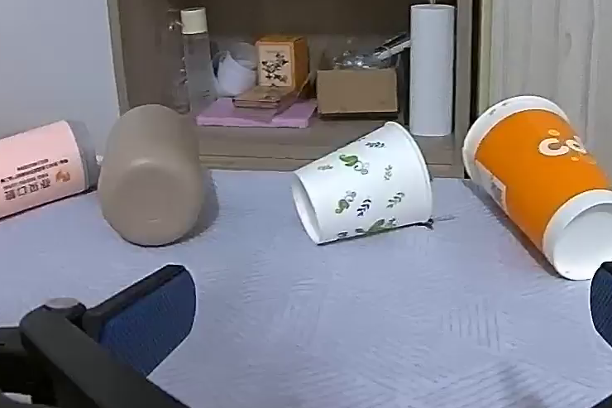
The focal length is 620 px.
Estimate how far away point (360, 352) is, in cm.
30.5
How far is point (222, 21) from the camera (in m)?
1.04
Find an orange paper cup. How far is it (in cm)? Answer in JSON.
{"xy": [523, 151], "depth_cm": 40.9}
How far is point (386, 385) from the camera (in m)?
0.28
